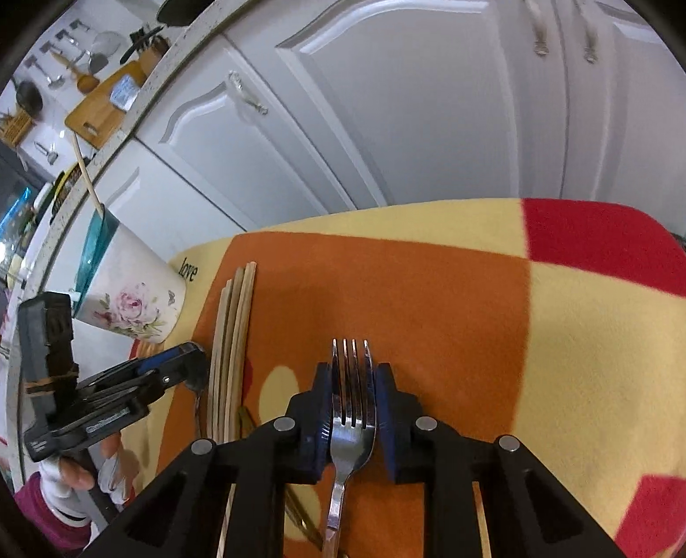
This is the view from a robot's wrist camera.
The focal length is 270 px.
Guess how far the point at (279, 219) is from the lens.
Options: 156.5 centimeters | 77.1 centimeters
77.1 centimeters
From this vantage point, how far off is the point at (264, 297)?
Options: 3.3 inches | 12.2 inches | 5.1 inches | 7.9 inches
7.9 inches
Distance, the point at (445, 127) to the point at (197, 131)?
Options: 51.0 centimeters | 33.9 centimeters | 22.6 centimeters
51.0 centimeters
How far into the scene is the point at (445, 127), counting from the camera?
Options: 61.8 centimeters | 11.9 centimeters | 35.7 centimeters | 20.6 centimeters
35.7 centimeters
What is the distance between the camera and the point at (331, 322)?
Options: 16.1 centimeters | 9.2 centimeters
16.1 centimeters
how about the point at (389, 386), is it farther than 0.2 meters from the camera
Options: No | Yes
No
